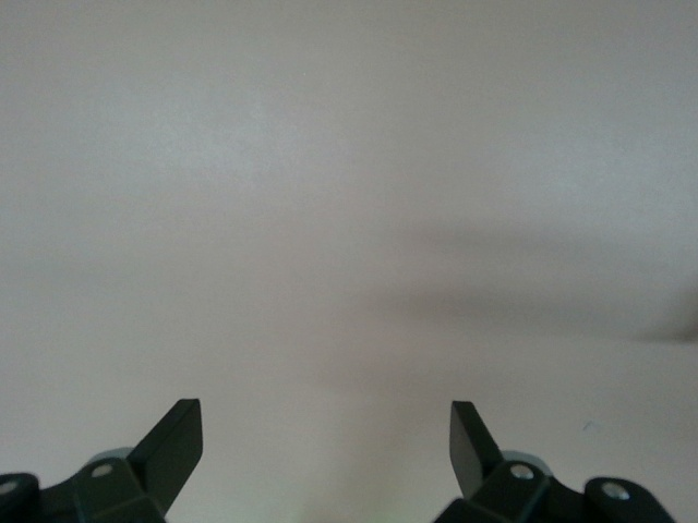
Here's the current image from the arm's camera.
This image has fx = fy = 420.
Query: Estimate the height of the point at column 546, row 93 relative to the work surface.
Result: approx. 0.0 centimetres
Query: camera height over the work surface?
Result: approx. 59.8 centimetres
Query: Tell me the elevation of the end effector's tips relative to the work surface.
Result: approx. 44.9 centimetres
